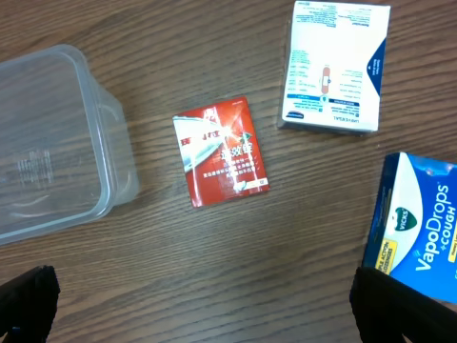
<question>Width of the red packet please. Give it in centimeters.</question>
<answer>6.8</answer>
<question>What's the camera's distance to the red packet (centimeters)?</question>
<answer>27.5</answer>
